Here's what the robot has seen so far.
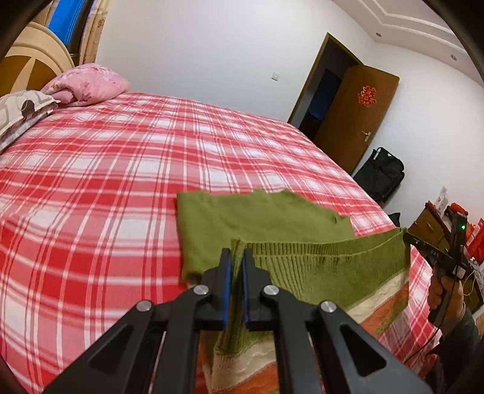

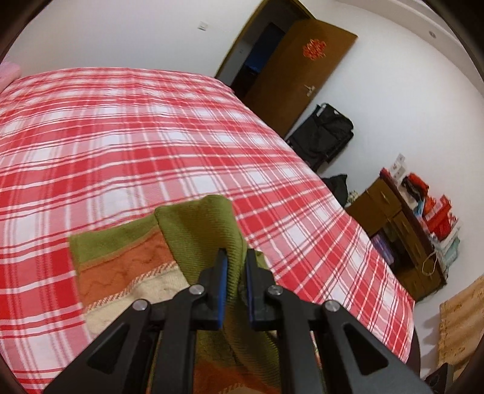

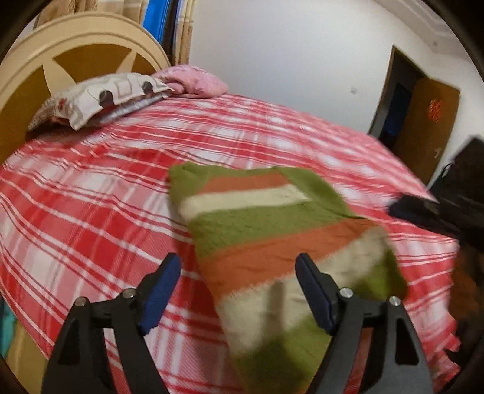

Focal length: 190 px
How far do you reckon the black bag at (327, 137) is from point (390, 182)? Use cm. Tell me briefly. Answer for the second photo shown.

roughly 90.9 cm

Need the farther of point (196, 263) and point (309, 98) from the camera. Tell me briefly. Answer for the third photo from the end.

Point (309, 98), I'd say.

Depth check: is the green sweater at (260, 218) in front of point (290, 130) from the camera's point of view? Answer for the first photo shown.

yes

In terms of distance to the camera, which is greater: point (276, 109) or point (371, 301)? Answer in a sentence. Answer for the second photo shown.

That would be point (276, 109).

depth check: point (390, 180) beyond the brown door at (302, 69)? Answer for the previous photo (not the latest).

no

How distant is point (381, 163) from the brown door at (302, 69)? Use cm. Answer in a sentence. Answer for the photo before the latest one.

My estimate is 144.6 cm.

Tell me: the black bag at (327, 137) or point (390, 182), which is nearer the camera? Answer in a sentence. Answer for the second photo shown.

Point (390, 182) is nearer.

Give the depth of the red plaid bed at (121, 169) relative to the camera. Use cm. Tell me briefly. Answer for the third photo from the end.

Close to 31.5 cm.

